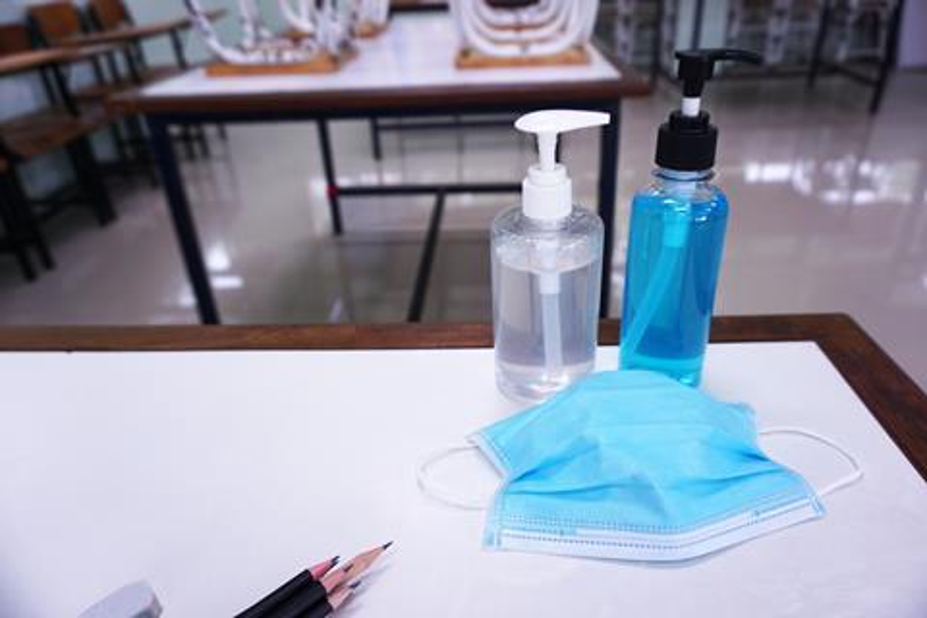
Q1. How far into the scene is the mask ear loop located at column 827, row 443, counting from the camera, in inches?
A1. around 17.6 in

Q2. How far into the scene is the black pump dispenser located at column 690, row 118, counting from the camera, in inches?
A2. around 16.6 in

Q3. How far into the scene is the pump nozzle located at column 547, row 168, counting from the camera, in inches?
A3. around 17.1 in

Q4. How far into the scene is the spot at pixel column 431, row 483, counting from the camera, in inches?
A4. around 17.2 in

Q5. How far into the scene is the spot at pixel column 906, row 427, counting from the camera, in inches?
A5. around 17.9 in

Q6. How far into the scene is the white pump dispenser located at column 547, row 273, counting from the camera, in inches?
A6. around 18.7 in

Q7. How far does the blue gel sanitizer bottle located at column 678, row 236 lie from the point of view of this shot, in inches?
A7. around 17.9 in

